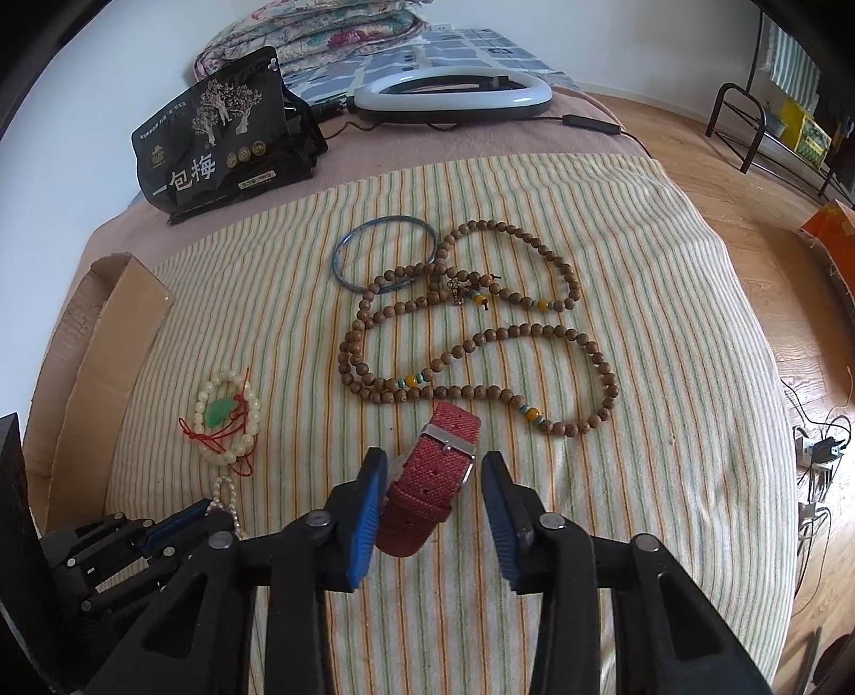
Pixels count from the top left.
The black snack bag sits 225mm from the camera.
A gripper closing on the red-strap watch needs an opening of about 18mm.
